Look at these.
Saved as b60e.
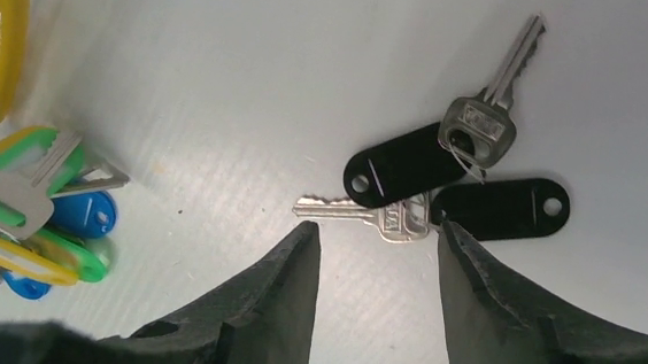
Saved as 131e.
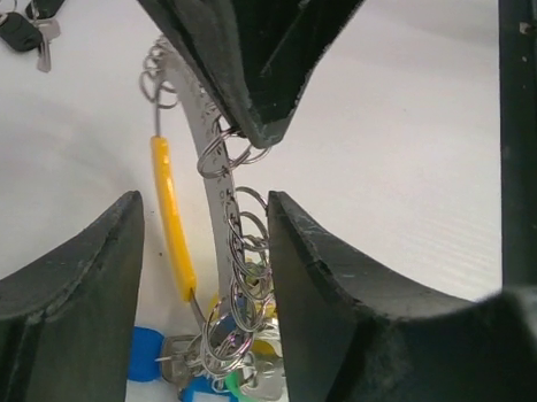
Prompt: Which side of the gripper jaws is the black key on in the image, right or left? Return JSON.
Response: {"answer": "left"}

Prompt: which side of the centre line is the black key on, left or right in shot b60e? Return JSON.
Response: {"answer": "right"}

